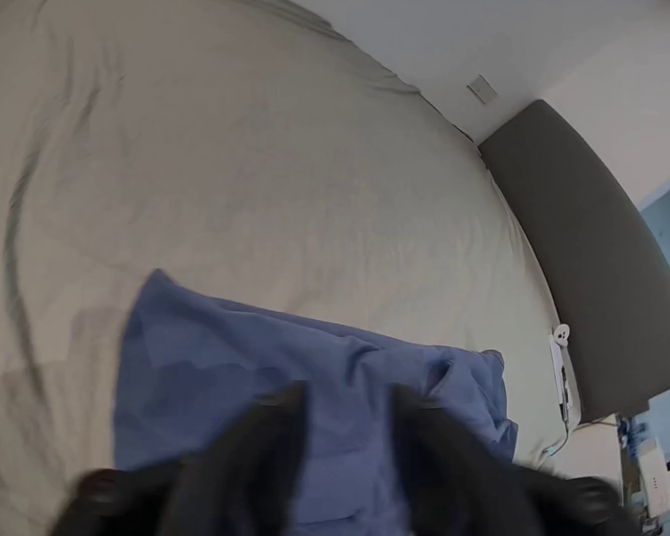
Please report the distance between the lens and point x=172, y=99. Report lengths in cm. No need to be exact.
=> around 26 centimetres
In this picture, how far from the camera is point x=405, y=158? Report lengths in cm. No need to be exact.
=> around 58 centimetres
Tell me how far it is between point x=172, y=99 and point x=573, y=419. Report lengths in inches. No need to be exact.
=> around 47 inches
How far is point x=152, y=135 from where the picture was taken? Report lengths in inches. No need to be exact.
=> around 9 inches
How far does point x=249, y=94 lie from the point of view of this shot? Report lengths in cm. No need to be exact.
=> around 35 centimetres
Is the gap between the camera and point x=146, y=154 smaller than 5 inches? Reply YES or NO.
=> NO
